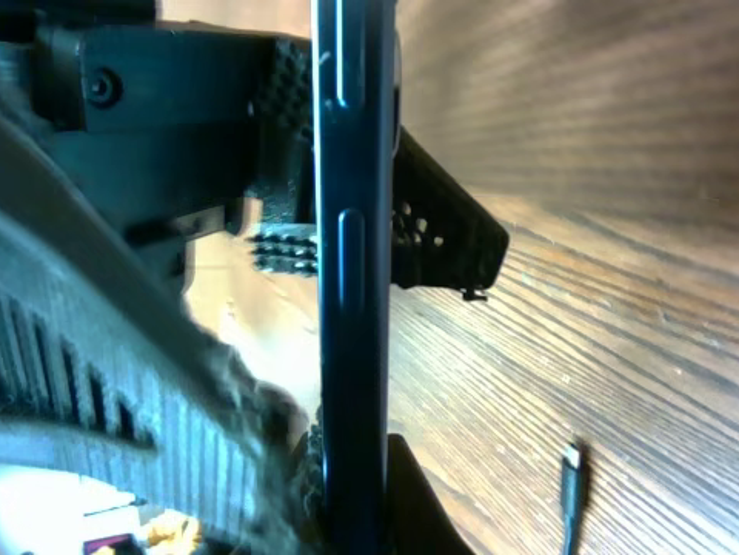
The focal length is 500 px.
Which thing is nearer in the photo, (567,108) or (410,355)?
(567,108)

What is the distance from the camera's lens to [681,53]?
152 millimetres

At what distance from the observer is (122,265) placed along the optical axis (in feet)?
0.220

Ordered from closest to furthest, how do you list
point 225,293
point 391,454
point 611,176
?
point 391,454 → point 611,176 → point 225,293

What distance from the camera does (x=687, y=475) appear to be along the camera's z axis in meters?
0.160

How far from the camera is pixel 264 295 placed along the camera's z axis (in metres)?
0.658

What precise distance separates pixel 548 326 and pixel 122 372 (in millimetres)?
180

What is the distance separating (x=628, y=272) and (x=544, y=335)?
4.9 centimetres

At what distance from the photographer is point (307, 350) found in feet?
1.671

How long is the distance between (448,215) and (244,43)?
0.065 m

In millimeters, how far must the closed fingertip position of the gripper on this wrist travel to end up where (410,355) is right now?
225

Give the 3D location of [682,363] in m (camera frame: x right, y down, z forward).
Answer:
(0.100, 0.027, 0.159)

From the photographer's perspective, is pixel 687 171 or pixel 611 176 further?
pixel 611 176

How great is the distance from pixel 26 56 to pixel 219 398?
82mm

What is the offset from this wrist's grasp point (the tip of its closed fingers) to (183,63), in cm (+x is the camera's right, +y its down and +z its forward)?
(-4.1, -8.2, 1.5)

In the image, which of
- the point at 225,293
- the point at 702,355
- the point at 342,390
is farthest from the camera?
the point at 225,293

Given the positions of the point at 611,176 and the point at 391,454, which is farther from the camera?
the point at 611,176

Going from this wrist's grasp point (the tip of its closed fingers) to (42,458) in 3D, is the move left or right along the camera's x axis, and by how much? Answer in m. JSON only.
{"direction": "left", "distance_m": 0.050}

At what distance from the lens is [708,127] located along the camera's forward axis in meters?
0.147

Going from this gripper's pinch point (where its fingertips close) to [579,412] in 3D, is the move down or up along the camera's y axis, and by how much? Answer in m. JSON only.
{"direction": "down", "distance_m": 0.019}

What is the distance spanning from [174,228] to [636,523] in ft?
0.605

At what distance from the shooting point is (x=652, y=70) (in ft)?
0.529

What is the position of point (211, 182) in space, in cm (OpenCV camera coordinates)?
(-4.3, -2.6, 13.7)

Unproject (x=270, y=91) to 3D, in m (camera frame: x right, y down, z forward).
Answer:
(-0.027, -0.050, 0.133)

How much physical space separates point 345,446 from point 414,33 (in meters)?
0.279

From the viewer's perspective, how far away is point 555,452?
21.1cm

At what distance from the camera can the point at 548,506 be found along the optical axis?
0.216 meters
